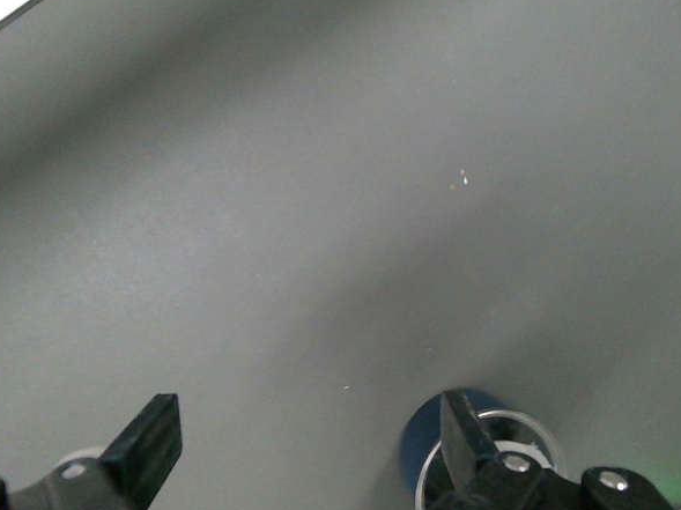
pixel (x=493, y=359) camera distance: 557 millimeters
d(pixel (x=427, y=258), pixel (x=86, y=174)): 387 millimeters
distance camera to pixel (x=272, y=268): 504 millimeters
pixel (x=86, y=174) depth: 465 millimeters
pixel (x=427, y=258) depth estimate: 536 millimeters
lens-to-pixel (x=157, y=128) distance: 476 millimeters
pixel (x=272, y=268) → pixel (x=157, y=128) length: 194 millimeters
